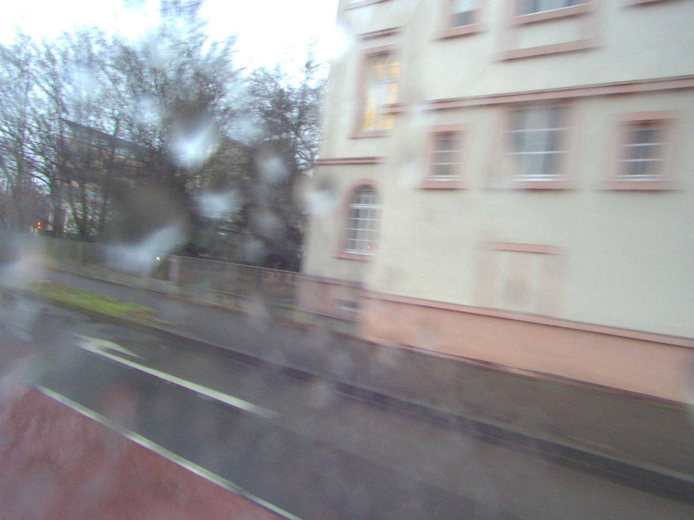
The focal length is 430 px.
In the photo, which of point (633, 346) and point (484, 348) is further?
point (484, 348)

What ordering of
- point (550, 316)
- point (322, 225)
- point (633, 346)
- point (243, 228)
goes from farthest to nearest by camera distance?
point (243, 228) > point (322, 225) > point (550, 316) > point (633, 346)

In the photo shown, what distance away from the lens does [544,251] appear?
25.1ft

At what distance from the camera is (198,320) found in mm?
9510

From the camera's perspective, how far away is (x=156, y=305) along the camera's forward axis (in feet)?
35.9

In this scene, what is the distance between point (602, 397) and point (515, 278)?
221cm

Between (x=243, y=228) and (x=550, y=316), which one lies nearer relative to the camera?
(x=550, y=316)

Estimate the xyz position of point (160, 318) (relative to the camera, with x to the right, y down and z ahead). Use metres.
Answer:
(-4.07, 1.22, 9.25)

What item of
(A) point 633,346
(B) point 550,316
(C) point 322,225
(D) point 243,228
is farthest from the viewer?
(D) point 243,228

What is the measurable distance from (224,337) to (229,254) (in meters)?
10.1

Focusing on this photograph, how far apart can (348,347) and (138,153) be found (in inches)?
401

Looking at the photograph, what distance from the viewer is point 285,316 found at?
1034cm

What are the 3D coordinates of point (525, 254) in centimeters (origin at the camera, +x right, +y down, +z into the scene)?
(310, -9, 777)

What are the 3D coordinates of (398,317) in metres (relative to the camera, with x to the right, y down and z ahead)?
(1.03, 1.13, 8.80)

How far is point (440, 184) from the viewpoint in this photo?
8.56 m

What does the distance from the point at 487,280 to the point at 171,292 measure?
31.0 feet

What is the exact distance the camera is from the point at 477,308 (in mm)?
8100

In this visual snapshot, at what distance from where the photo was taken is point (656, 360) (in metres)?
6.77

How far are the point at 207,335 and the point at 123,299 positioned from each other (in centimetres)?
496

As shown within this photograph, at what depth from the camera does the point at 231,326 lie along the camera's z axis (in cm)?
915

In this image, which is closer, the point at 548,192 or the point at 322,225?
the point at 548,192

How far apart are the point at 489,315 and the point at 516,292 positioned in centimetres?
62

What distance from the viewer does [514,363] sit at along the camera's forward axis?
7696 millimetres
